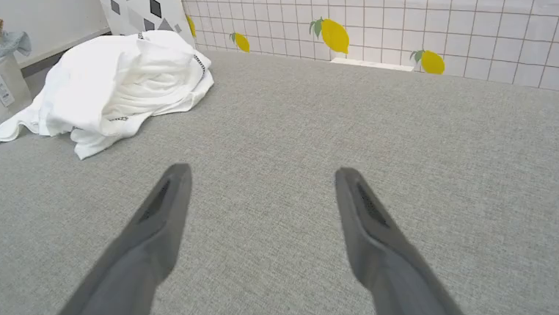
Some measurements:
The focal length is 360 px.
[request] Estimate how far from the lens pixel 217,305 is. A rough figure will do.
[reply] Looking through the camera, pixel 217,305 is about 20 centimeters away.
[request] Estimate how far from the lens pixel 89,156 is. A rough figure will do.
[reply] Looking through the camera, pixel 89,156 is about 33 centimeters away.
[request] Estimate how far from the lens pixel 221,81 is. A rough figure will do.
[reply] Looking through the camera, pixel 221,81 is about 43 centimeters away.
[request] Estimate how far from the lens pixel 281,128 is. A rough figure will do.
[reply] Looking through the camera, pixel 281,128 is about 32 centimeters away.
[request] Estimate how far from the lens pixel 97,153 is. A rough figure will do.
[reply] Looking through the camera, pixel 97,153 is about 33 centimeters away.
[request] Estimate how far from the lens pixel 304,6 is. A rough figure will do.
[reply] Looking through the camera, pixel 304,6 is about 96 centimeters away.
